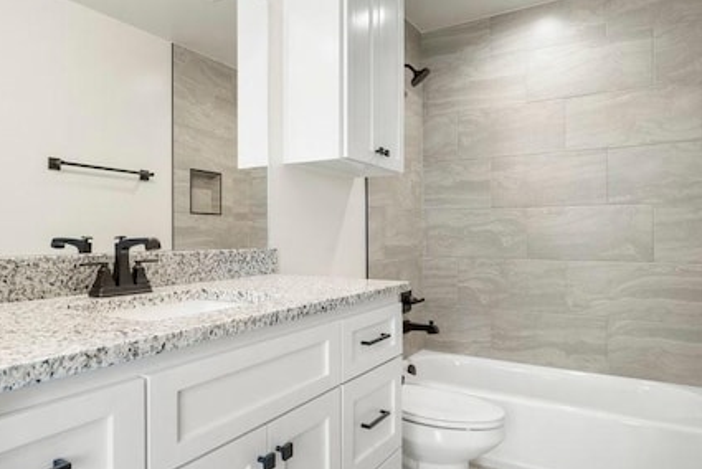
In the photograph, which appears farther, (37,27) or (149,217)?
(149,217)

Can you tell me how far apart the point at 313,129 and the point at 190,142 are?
50 cm

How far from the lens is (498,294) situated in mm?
2999

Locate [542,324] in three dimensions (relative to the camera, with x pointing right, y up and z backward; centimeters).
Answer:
(108, -52, -288)

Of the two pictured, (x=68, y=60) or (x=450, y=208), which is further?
(x=450, y=208)

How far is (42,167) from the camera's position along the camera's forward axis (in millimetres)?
1098

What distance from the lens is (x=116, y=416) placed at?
671mm

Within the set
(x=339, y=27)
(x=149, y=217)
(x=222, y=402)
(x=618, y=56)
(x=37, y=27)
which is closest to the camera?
(x=222, y=402)

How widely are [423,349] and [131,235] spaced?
7.42 feet

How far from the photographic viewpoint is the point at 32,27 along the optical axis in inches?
42.3

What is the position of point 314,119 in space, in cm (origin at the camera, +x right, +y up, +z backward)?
(-15, 44, -184)

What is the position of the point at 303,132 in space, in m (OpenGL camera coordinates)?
(-0.20, 0.40, -1.87)

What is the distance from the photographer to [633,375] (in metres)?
2.68

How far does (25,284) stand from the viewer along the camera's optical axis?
1.04 metres

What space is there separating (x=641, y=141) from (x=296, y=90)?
1.91 meters

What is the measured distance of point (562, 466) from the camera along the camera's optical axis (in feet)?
7.47

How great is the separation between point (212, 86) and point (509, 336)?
7.37 feet

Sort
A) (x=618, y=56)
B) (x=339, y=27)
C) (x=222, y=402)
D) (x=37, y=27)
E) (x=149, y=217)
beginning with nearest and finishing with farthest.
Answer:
(x=222, y=402), (x=37, y=27), (x=149, y=217), (x=339, y=27), (x=618, y=56)

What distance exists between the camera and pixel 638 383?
8.62ft

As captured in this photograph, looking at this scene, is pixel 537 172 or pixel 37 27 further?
pixel 537 172

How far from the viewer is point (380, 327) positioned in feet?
4.93

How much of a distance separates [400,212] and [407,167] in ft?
1.00

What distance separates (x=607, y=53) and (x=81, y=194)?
2.75 metres
